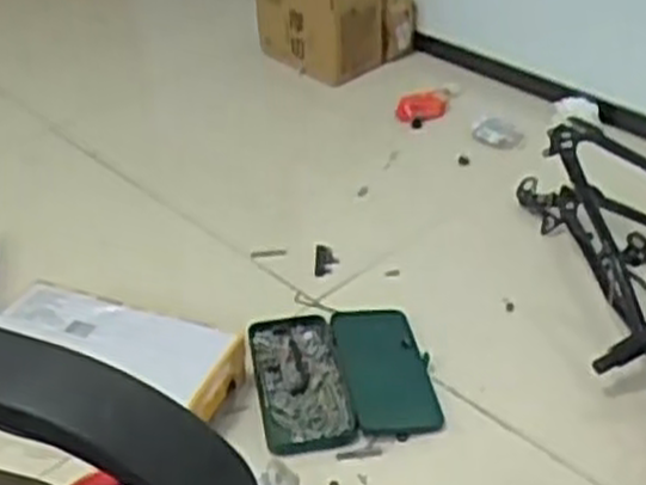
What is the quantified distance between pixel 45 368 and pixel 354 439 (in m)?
0.866

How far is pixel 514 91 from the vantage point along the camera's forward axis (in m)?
1.911

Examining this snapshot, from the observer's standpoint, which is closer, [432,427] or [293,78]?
[432,427]

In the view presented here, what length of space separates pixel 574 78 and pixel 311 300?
0.722m

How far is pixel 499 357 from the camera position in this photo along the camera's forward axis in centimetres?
136.2

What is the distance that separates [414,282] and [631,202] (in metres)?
0.385

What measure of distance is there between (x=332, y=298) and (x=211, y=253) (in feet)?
0.960

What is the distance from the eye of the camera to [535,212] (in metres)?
1.665

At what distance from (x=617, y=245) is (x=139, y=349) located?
0.797 m

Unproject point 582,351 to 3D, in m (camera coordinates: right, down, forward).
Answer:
(0.380, 0.160, 1.378)

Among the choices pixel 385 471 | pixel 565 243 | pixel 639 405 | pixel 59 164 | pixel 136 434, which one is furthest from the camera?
pixel 59 164

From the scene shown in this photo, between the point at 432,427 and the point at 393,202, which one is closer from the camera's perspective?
the point at 432,427

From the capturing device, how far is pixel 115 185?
1748 mm

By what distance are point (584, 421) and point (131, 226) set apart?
889 millimetres

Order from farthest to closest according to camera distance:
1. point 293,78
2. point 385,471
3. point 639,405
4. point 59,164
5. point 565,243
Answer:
point 293,78 > point 59,164 > point 565,243 > point 639,405 > point 385,471

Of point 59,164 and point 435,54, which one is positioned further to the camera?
point 435,54

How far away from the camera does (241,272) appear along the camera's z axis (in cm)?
157.3

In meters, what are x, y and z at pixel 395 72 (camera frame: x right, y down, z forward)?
(0.156, -0.365, 2.034)

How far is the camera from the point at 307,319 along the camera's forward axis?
1406mm

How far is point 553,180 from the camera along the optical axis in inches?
64.80

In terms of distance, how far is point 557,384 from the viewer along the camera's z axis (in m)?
1.333

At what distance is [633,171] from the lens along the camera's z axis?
1.459 m

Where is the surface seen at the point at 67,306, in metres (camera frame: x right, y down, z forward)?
(-0.363, 0.091, 1.346)
